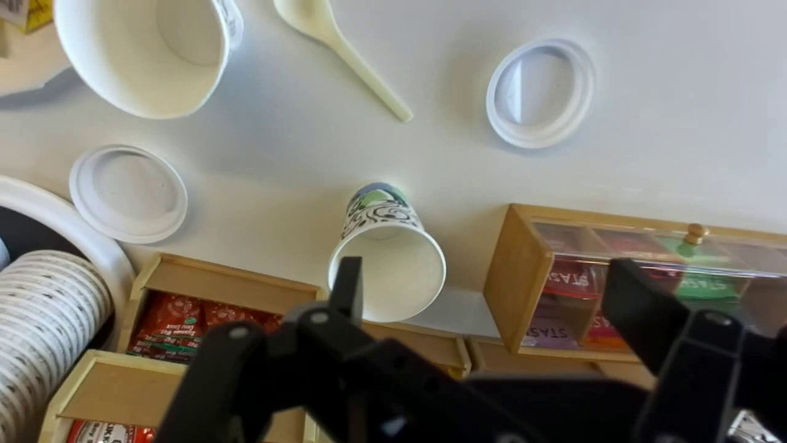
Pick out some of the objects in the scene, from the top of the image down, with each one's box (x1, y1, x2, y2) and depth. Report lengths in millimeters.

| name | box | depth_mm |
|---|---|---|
| white plastic lid | [486, 39, 595, 149] | 395 |
| white plastic lid | [69, 145, 188, 244] | 404 |
| patterned paper cup | [328, 183, 446, 322] | 398 |
| wooden tea box | [483, 204, 787, 354] | 395 |
| stack of paper cups | [0, 250, 113, 443] | 360 |
| wooden tray | [116, 254, 322, 353] | 419 |
| red packet | [544, 259, 602, 298] | 403 |
| red packet | [137, 293, 205, 341] | 398 |
| wooden tray | [467, 337, 655, 389] | 507 |
| wooden tray | [38, 350, 305, 443] | 307 |

